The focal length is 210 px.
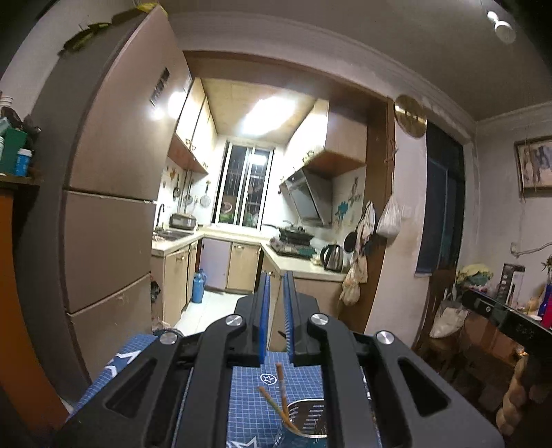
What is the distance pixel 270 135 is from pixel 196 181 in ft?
4.398

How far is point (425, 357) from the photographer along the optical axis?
4.075 ft

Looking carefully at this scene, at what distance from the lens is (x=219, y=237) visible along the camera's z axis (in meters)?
2.786

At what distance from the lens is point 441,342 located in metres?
1.109

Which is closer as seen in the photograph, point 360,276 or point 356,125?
point 360,276

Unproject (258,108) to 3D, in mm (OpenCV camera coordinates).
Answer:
(-210, -1394, 2163)

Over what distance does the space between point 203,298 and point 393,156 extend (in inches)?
101.25

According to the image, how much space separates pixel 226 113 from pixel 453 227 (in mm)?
2898

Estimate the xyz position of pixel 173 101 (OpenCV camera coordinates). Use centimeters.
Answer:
(-48.6, -59.4, 77.1)

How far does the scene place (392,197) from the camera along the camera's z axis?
1.195 metres

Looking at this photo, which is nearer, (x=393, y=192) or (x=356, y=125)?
(x=393, y=192)

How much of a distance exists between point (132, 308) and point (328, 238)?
1.821 metres

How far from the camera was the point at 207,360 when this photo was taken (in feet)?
0.185

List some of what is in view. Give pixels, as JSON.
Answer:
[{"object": "holder", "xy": [307, 422]}]

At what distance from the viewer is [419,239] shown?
4.247ft

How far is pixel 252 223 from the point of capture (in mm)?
3424

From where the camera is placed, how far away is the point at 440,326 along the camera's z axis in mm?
1179

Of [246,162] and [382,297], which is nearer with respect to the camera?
[382,297]
